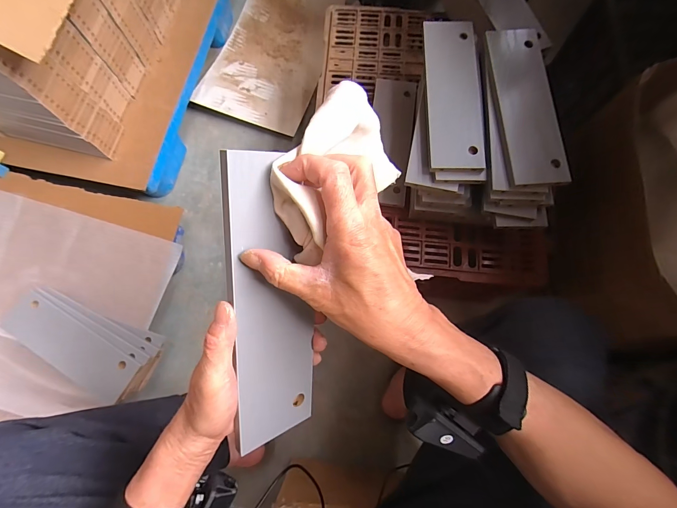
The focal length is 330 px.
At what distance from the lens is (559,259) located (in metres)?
0.649

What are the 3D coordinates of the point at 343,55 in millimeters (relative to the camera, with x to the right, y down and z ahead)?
(9, -410, 706)

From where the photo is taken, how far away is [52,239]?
0.696 m

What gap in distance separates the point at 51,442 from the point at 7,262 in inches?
22.70

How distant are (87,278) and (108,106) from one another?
14.52 inches

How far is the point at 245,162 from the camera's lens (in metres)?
0.235

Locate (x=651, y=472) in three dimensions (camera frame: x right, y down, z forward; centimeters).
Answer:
(23.4, 16.4, 24.7)

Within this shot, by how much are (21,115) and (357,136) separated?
2.901 ft

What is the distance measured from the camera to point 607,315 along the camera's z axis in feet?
1.901

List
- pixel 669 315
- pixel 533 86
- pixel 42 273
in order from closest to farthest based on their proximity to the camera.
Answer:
pixel 669 315 < pixel 533 86 < pixel 42 273

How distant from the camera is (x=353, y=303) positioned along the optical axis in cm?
23.2

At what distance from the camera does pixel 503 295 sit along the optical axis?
74.4 centimetres

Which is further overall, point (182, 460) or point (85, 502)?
point (85, 502)

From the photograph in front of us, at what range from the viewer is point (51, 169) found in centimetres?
75.3

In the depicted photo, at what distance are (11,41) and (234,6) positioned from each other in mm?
705

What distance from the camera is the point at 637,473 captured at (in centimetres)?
24.0

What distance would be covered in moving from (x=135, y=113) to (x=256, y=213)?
714 mm

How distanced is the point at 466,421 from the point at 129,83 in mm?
916

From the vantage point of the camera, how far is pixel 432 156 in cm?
50.3

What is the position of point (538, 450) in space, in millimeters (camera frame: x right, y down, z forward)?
(152, 149, 250)

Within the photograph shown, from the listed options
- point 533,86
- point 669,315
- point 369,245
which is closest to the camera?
point 369,245

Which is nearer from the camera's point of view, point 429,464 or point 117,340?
point 429,464

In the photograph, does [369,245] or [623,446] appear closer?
[369,245]
